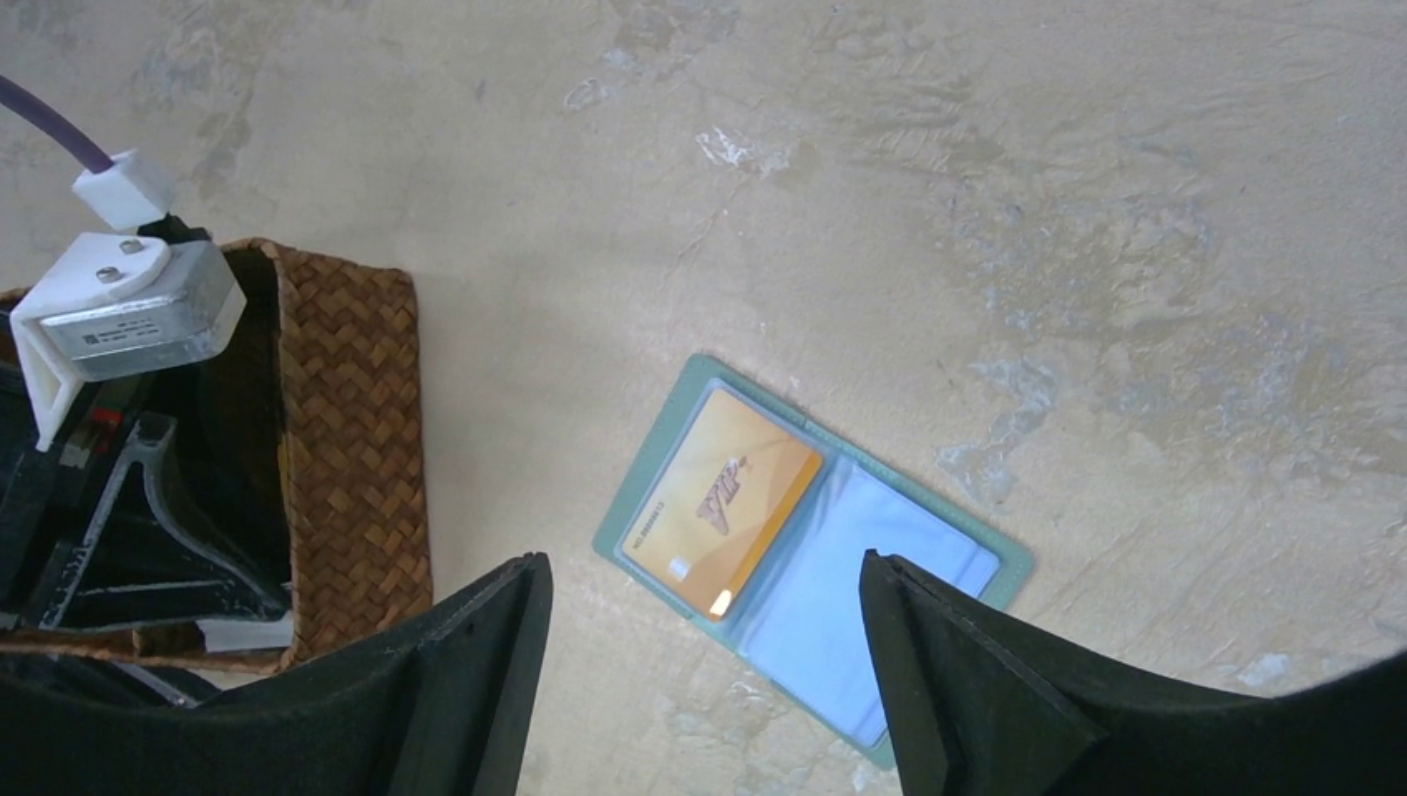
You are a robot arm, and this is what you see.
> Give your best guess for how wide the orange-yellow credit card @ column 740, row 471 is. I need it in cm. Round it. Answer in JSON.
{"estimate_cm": 6}
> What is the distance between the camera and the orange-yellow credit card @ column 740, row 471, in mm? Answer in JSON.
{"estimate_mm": 303}
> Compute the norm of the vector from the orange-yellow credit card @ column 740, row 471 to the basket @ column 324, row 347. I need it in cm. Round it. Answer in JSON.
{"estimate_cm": 19}
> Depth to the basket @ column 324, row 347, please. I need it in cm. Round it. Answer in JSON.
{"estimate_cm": 32}
